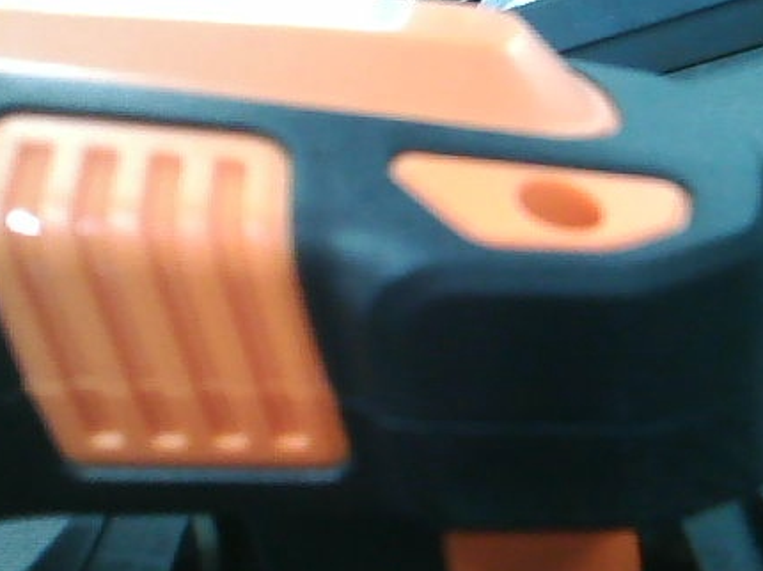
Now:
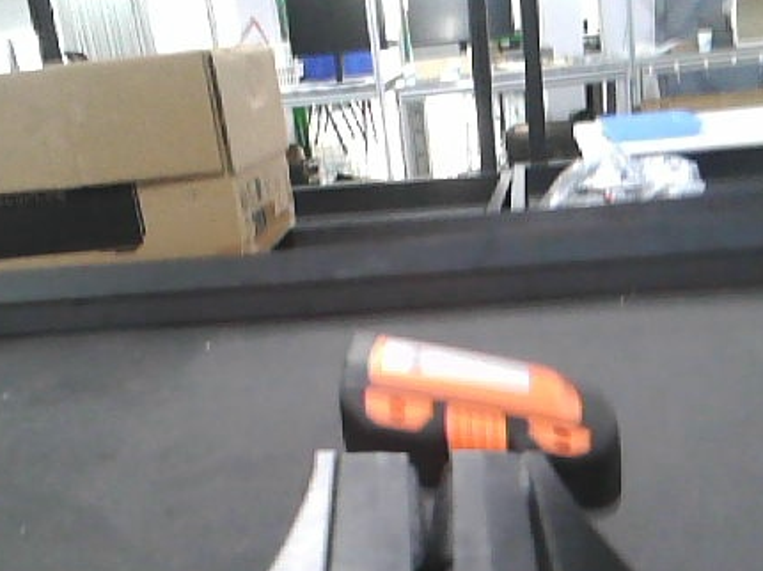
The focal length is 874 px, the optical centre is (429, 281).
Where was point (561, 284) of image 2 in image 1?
hidden
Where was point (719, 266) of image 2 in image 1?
[692, 34]
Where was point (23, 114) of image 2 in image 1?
out of view
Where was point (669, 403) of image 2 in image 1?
hidden
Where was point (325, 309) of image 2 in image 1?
hidden
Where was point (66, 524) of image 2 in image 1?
out of view
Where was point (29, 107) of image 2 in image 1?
out of view
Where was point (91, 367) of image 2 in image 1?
out of view
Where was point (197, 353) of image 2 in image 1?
hidden
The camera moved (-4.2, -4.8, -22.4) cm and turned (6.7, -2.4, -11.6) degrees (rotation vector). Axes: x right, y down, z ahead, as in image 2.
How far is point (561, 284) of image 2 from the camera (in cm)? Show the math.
Same point in image 1: hidden, so can't triangulate
Depth: about 92.7 cm
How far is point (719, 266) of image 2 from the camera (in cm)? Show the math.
Same point in image 1: (692, 34)
Lens distortion: small
Without the rotation = (692, 34) rotated by (-6.7, 2.4, 11.6) degrees = (760, 198)
Shift in y = 198 - 266 = -68 px
Pixels from centre = 198 - 281 = -83 px
Depth = (focal length * move down - pixels from centre * move ahead) / shift = (874 * (-4.8) - (-83) * (-22.4)) / (-68) = (-4195.2 - 1859.2) / (-68) = -6054.4 / (-68) = 89.0 cm
